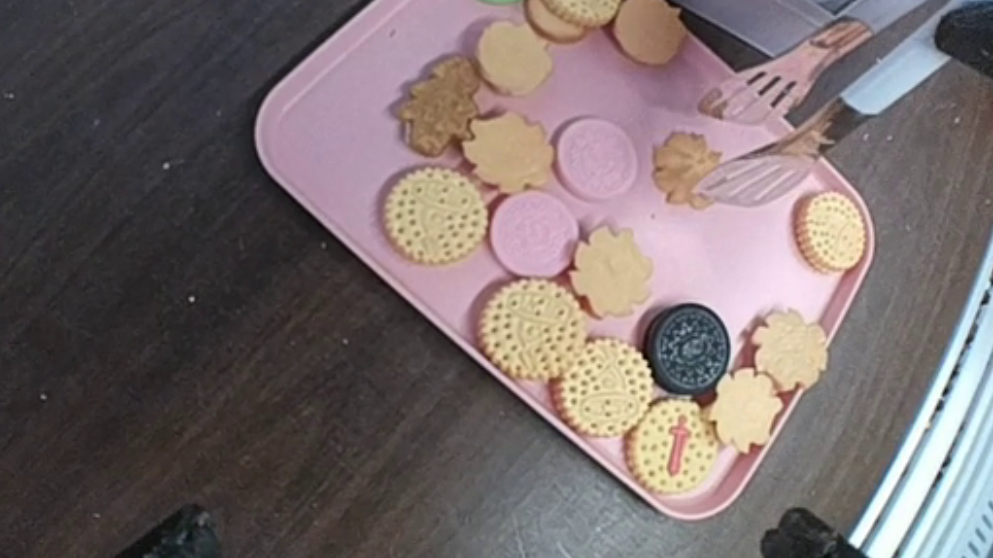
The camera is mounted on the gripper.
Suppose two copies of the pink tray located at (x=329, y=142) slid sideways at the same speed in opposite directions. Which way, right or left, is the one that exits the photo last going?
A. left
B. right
B. right
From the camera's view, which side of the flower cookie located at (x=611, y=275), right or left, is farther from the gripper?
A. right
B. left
A. right
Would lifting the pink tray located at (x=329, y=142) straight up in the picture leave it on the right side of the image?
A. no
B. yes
A. no
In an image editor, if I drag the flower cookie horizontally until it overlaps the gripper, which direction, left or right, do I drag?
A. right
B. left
B. left
